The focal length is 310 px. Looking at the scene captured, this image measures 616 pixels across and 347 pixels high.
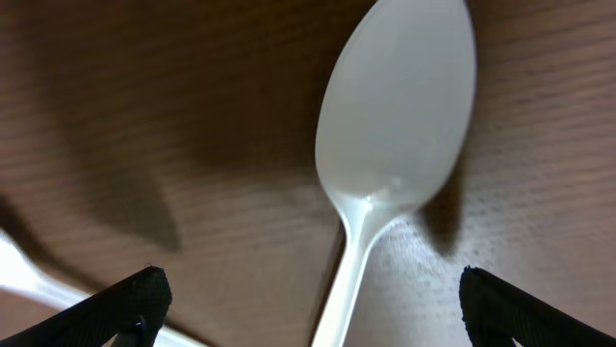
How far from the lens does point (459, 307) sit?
0.112 m

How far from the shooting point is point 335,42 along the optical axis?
0.236 feet

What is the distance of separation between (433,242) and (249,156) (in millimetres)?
63

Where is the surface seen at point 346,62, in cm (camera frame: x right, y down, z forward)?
(0.9, -2.6, 7.4)

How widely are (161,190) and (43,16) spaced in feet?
0.161

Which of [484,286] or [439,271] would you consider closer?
[484,286]

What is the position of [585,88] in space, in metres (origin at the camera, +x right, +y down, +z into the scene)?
(0.067, -0.021, 0.075)

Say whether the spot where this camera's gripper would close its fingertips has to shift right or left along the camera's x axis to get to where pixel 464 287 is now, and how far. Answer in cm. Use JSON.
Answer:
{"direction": "right", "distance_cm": 4.7}

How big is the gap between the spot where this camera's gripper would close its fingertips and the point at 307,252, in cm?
1.1

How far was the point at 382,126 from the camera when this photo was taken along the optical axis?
0.081 m

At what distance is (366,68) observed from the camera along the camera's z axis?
0.074 m

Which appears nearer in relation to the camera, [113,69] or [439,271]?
[113,69]

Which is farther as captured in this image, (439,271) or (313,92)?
(439,271)

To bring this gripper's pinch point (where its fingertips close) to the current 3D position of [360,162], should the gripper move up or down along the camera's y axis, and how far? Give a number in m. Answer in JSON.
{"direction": "up", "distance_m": 0.037}

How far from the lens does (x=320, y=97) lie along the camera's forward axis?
0.078m

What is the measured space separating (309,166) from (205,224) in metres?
0.039

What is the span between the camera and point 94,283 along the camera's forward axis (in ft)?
0.370

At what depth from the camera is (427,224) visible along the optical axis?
0.312 feet

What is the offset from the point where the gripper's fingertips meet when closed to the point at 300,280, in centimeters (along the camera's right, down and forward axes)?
(-0.2, 0.3, 1.3)

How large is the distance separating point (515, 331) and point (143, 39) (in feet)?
0.357

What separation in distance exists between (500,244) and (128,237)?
12.0 cm

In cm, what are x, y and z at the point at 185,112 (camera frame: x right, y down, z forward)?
(-3.2, -1.6, 8.1)

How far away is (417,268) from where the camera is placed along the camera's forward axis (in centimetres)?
10.4

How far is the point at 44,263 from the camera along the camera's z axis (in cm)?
10.9
